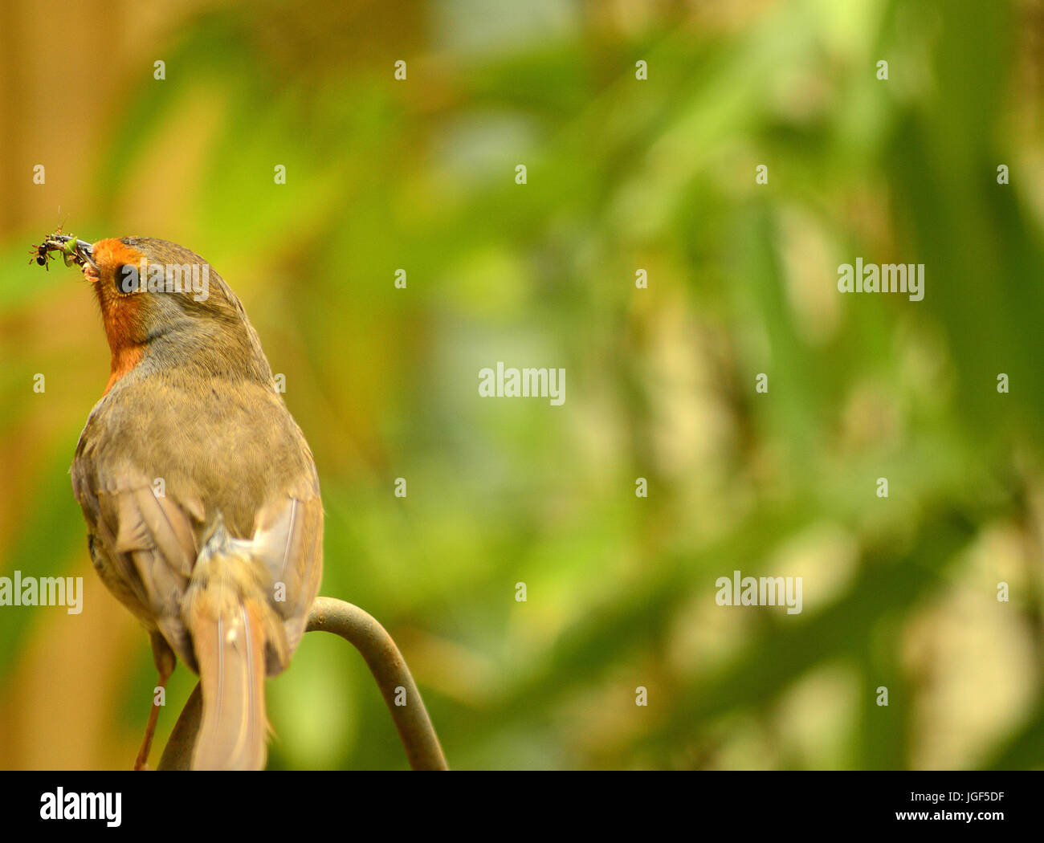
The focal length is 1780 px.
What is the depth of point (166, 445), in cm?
41.6
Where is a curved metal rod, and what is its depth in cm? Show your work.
Position in the image: (378, 665)
Opposite edges: (177, 718), (411, 678)
Apparent size = sqrt((411 - 177)**2 + (718 - 678)**2) = 237 px
Actual size ~ 5.6 cm
Distance from the camera = focal length * actual size / apparent size = 1780 * 5.6 / 237 = 42.1 cm
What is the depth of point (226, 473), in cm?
41.5
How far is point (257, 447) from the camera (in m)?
0.42
